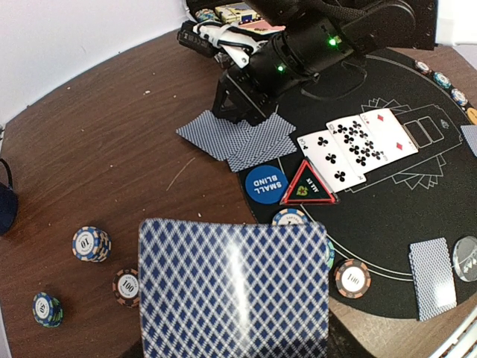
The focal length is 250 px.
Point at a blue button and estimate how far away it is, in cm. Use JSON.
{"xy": [265, 183], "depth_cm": 29.1}
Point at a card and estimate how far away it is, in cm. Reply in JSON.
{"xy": [318, 145], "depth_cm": 31.0}
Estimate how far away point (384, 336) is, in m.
0.211
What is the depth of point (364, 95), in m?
0.349
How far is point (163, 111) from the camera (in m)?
0.354
